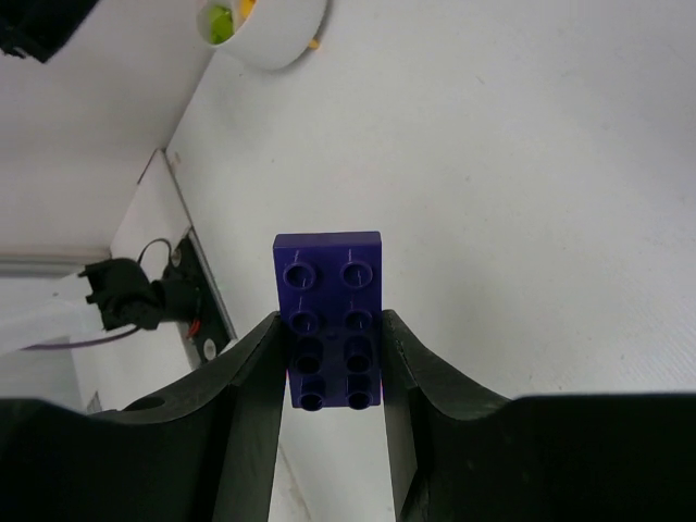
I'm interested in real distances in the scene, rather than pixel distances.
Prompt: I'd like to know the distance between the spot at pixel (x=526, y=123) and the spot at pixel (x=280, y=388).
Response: Approximately 29.0 cm.

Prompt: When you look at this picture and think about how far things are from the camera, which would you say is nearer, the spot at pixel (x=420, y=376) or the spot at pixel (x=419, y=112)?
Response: Looks like the spot at pixel (x=420, y=376).

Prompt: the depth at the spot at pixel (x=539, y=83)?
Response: I'd say 31.9 cm.

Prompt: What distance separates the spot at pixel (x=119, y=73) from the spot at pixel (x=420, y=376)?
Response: That's roughly 70.2 cm.

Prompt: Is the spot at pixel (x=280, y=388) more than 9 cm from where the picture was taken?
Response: Yes.

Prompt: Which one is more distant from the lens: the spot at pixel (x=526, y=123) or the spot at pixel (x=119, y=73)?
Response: The spot at pixel (x=119, y=73).

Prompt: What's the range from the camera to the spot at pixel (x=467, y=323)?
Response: I'd estimate 35.3 cm.

